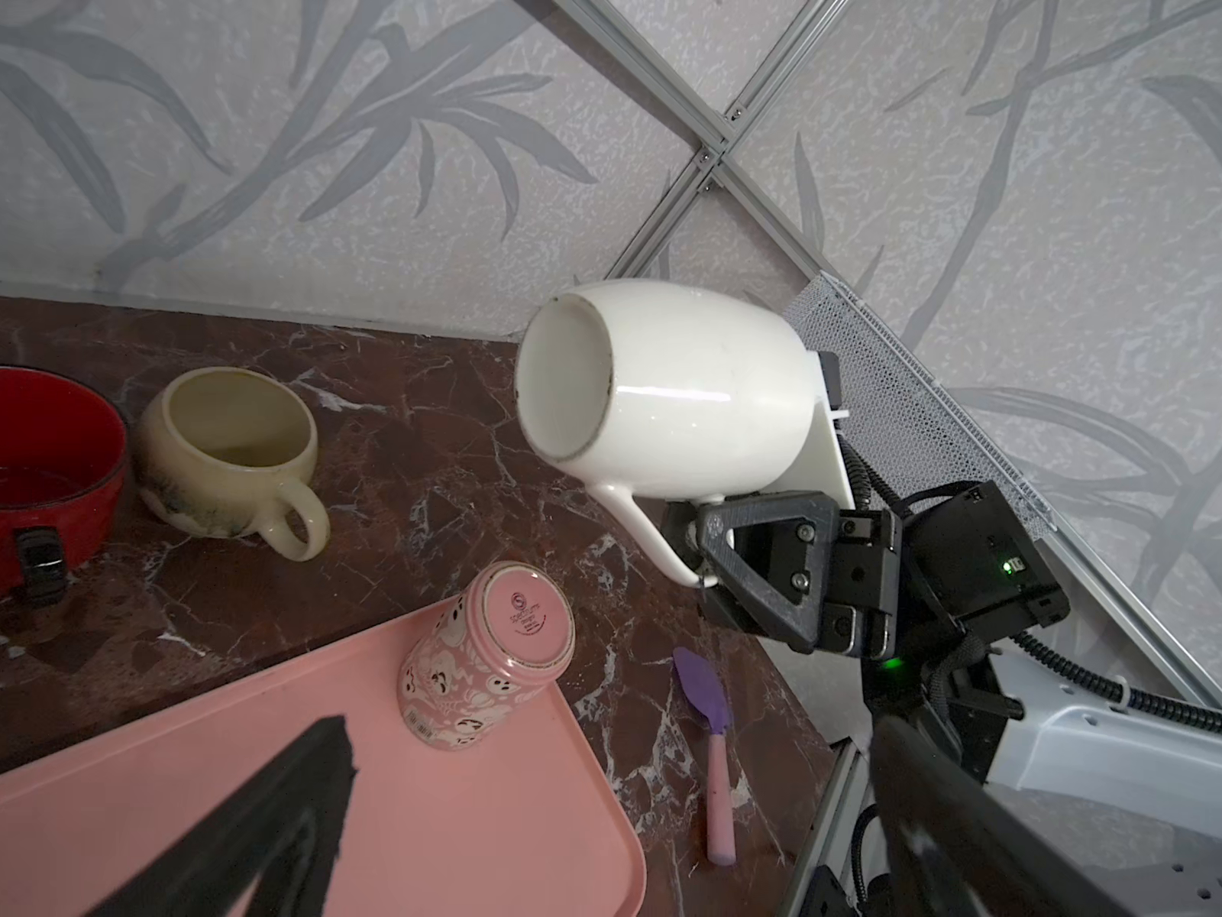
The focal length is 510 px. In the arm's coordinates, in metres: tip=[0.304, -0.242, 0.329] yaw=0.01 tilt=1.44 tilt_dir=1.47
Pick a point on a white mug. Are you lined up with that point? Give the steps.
White mug: at (667, 390)
Spot straight below the gripper: below the image
Offset right in the image ≈ 0.006 m
Offset up in the image ≈ 0.102 m
Image right, in the arm's axes = (cos(yaw), sin(yaw)) = (cos(0.01), sin(0.01)) = (1.000, 0.010)
Image up, in the arm's axes = (-sin(yaw), cos(yaw)) = (-0.010, 1.000)
Move = offset right · image right + offset up · image up = 0.006 · (1.000, 0.010) + 0.102 · (-0.010, 1.000) = (0.005, 0.102) m
Goal = tip + move = (0.304, -0.242) + (0.005, 0.102) = (0.309, -0.140) m
Distance to move = √(0.005² + 0.102²) = 0.102 m
Lined up (within 0.02 m)? 0.102 ≥ 0.02, so no
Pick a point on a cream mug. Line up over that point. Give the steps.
Cream mug: at (224, 434)
Spot straight below the gripper: below the image
Offset right in the image ≈ -0.157 m
Offset up in the image ≈ 0.266 m
Image right, in the arm's axes = (cos(yaw), sin(yaw)) = (cos(0.01), sin(0.01)) = (1.000, 0.010)
Image up, in the arm's axes = (-sin(yaw), cos(yaw)) = (-0.010, 1.000)
Move = offset right · image right + offset up · image up = -0.157 · (1.000, 0.010) + 0.266 · (-0.010, 1.000) = (-0.160, 0.264) m
Goal = tip + move = (0.304, -0.242) + (-0.160, 0.264) = (0.144, 0.022) m
Distance to move = √((-0.160)² + 0.264²) = 0.309 m
Lined up before the move (within 0.02 m)? 0.309 ≥ 0.02, so no
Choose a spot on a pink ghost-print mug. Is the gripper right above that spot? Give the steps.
Pink ghost-print mug: at (493, 654)
Spot straight below the gripper: below the image
Offset right in the image ≈ 0.053 m
Offset up in the image ≈ 0.142 m
Image right, in the arm's axes = (cos(yaw), sin(yaw)) = (cos(0.01), sin(0.01)) = (1.000, 0.010)
Image up, in the arm's axes = (-sin(yaw), cos(yaw)) = (-0.010, 1.000)
Move = offset right · image right + offset up · image up = 0.053 · (1.000, 0.010) + 0.142 · (-0.010, 1.000) = (0.052, 0.143) m
Goal = tip + move = (0.304, -0.242) + (0.052, 0.143) = (0.356, -0.099) m
Distance to move = √(0.052² + 0.143²) = 0.152 m
Lined up (within 0.02 m)? 0.152 ≥ 0.02, so no
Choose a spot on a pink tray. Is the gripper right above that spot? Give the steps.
Pink tray: at (489, 829)
Spot straight below the gripper: below the image
Offset right in the image ≈ 0.125 m
Offset up in the image ≈ 0.100 m
Image right, in the arm's axes = (cos(yaw), sin(yaw)) = (cos(0.01), sin(0.01)) = (1.000, 0.010)
Image up, in the arm's axes = (-sin(yaw), cos(yaw)) = (-0.010, 1.000)
Move = offset right · image right + offset up · image up = 0.125 · (1.000, 0.010) + 0.100 · (-0.010, 1.000) = (0.124, 0.101) m
Goal = tip + move = (0.304, -0.242) + (0.124, 0.101) = (0.428, -0.141) m
Distance to move = √(0.124² + 0.101²) = 0.160 m
Lined up (within 0.02 m)? 0.160 ≥ 0.02, so no
